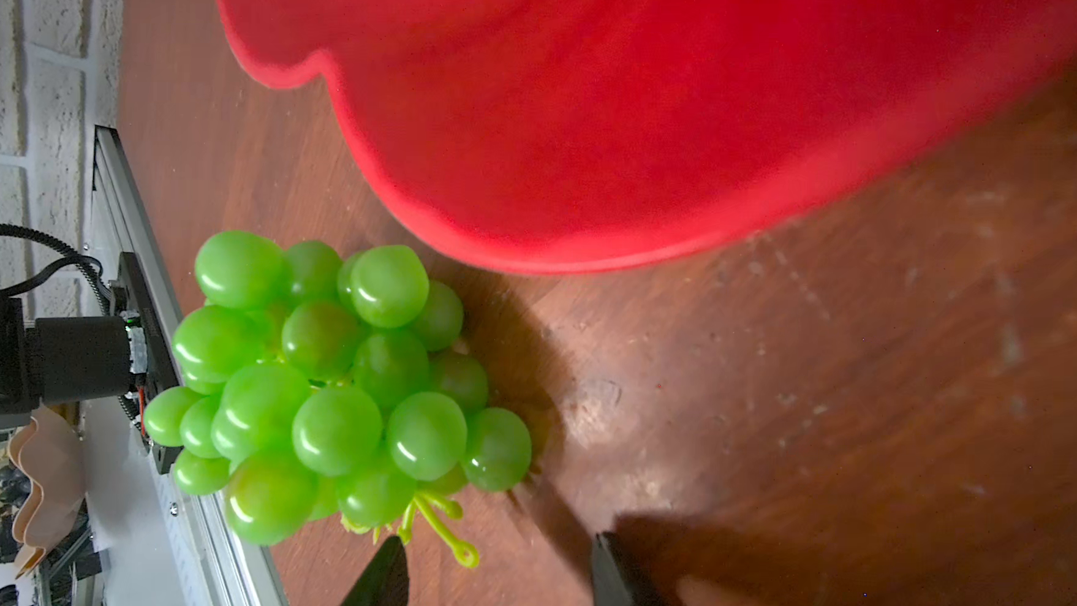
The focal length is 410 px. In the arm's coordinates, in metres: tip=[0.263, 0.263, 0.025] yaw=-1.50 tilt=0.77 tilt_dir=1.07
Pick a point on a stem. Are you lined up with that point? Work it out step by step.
Stem: at (445, 532)
Going straight down, the gripper lands at: (539, 523)
Offset right in the image ≈ -0.027 m
Offset up in the image ≈ -0.008 m
Image right, in the arm's axes = (cos(yaw), sin(yaw)) = (cos(-1.50), sin(-1.50)) = (0.071, -0.997)
Image up, in the arm's axes = (-sin(yaw), cos(yaw)) = (0.997, 0.071)
Move = offset right · image right + offset up · image up = -0.027 · (0.071, -0.997) + (-0.008) · (0.997, 0.071) = (-0.010, 0.026) m
New position = tip + move = (0.263, 0.263) + (-0.010, 0.026) = (0.253, 0.289) m
Length of the move = √((-0.010)² + 0.026²) = 0.028 m
Lined up (within 0.02 m)? 0.028 ≥ 0.02, so no
